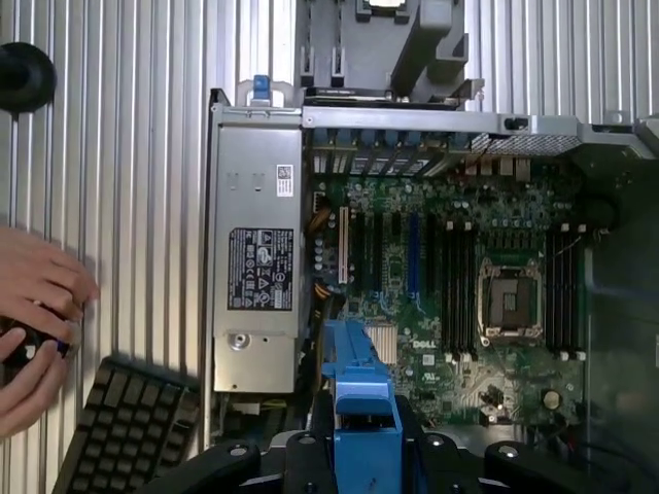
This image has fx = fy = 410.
From point (229, 356), how far is point (65, 259), in meters? Number only.
0.272
distance from point (383, 460) to point (217, 234), in meters? Number only.
0.246
Is point (217, 234) further back in the scene than point (363, 415)? (yes/no)
yes
how far is point (454, 298) from point (339, 124) in real life
Measure in meters. Number only.
0.257
